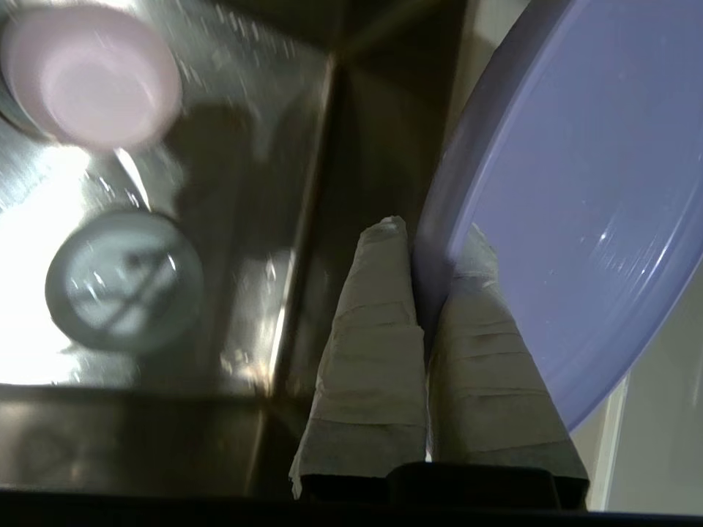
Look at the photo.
**Estimate how far the spot at (217, 393) lies from the spot at (259, 436) in the physical scene. Answer in cm.**
6 centimeters

**please estimate depth for the spot at (2, 380)
Answer in cm.**
42 centimeters

**distance from camera to the spot at (264, 438), in cm?**
49 centimeters

**What's the depth to the spot at (259, 436), in cm?**
49 centimeters

**Camera-to-spot at (217, 393) range, in cm?**
48 centimeters

**Depth reading at the spot at (120, 397), in cm?**
45 centimeters

